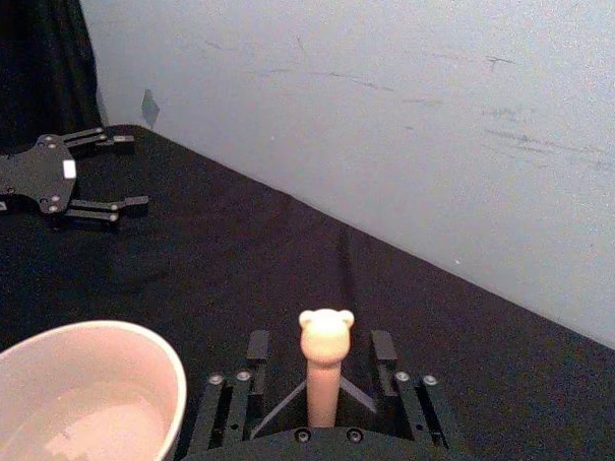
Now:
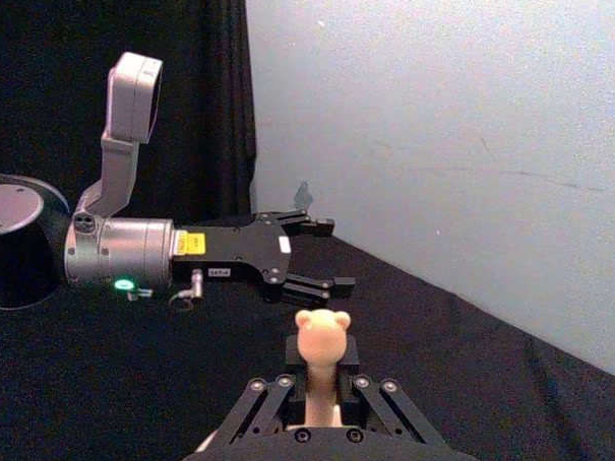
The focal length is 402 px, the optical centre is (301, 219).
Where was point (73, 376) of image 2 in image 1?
out of view
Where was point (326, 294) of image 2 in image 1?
[114, 217]
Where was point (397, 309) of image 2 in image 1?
[233, 216]
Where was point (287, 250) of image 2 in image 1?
[72, 175]
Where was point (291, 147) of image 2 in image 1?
[128, 50]
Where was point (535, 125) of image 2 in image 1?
[339, 24]
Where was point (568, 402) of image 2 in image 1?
[361, 280]
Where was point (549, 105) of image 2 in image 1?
[349, 2]
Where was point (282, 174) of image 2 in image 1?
[125, 81]
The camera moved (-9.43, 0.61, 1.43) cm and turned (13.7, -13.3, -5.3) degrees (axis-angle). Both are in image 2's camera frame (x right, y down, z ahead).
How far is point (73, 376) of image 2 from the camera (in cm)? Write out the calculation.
Same point in image 1: out of view, so can't triangulate
Depth ≈ 38.2 cm
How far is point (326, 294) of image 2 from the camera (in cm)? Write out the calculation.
Same point in image 1: (114, 217)
Lens distortion: small
With the camera's turn undone = (114, 217) rotated by (-13.7, 13.3, 5.3) degrees = (212, 299)
Disparity in x = 212 − 326 = -114 px
Pixels from centre = 212 − 301 = -89 px
Depth = (focal length × move right − pixels from centre × move ahead) ÷ disparity = (402 × (-9.43) − (-89) × 1.43) ÷ (-114) = (-3790.86 − (-127.27)) ÷ (-114) = -3663.59 ÷ (-114) = 32.1 cm
